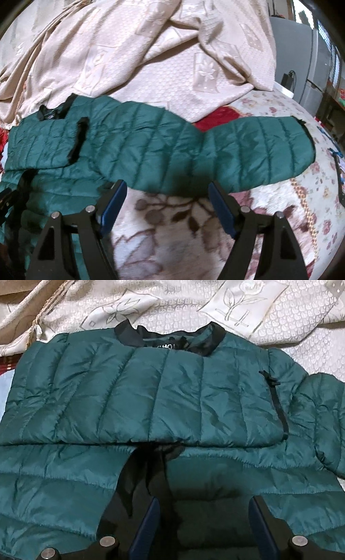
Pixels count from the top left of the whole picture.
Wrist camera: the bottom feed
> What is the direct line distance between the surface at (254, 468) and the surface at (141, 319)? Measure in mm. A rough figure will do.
314 mm
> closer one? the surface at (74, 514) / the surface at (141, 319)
the surface at (74, 514)
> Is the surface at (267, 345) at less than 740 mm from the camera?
yes
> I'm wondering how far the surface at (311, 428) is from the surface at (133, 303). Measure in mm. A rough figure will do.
353 mm
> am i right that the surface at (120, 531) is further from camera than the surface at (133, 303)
no
